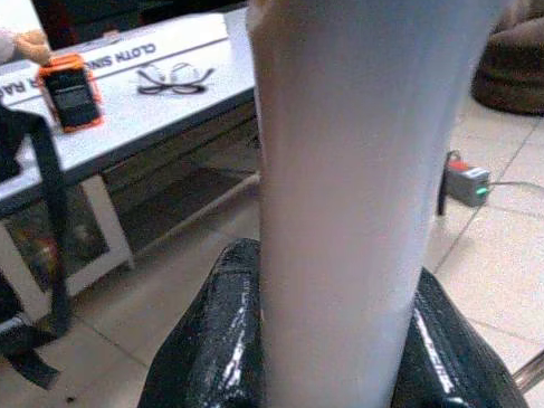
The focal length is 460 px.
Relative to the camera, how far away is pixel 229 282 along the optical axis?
0.068 metres

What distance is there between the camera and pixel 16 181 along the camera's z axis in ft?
1.548

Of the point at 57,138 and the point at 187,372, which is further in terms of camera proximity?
the point at 57,138

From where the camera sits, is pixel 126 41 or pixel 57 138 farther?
pixel 126 41

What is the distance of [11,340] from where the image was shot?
1.317ft

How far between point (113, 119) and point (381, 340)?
2.004 ft

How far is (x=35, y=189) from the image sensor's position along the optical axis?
1.538 ft

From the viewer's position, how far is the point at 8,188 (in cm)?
46.1

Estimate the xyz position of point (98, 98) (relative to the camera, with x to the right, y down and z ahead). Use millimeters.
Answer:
(-229, -138, 608)

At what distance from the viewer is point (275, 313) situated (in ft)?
0.202

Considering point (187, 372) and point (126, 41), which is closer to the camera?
point (187, 372)

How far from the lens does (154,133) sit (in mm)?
555

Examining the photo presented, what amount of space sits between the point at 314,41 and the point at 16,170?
19.92 inches

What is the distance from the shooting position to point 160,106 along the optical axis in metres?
0.625

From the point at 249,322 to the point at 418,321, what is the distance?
0.023 meters

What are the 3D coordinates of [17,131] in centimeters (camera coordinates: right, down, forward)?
(-26.0, -7.4, 46.7)

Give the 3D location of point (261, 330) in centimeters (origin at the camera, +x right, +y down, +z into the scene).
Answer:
(-0.1, 1.8, 6.5)

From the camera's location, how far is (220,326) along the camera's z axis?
61 millimetres

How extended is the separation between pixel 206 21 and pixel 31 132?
547 mm

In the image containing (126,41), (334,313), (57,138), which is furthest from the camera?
(126,41)

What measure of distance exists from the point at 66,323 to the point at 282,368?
1.606ft

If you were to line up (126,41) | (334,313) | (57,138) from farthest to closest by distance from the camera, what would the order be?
(126,41)
(57,138)
(334,313)

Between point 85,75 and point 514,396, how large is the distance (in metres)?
0.615
